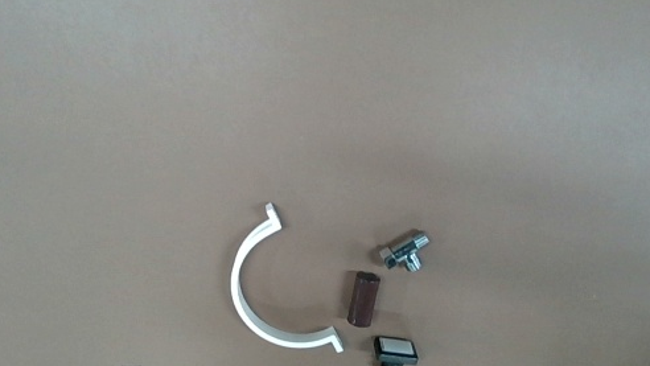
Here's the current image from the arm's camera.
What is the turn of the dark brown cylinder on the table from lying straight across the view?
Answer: approximately 80°
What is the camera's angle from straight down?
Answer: approximately 13°
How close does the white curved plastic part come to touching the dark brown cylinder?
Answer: approximately 0.8 inches
